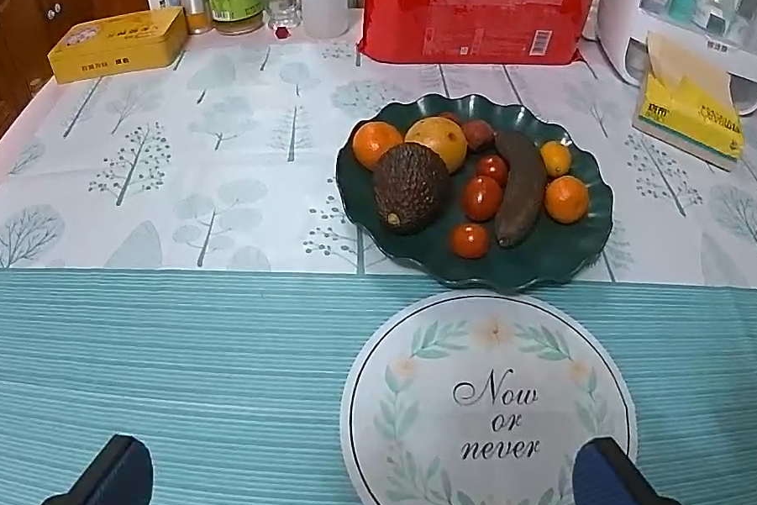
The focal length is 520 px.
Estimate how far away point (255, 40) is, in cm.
62.6
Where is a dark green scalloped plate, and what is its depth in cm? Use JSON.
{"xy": [553, 253], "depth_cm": 39.4}
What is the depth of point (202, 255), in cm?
40.4
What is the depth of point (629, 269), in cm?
39.8
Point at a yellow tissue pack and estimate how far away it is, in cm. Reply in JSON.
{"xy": [679, 108], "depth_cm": 47.0}
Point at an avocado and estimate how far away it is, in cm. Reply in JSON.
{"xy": [412, 184], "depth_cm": 37.4}
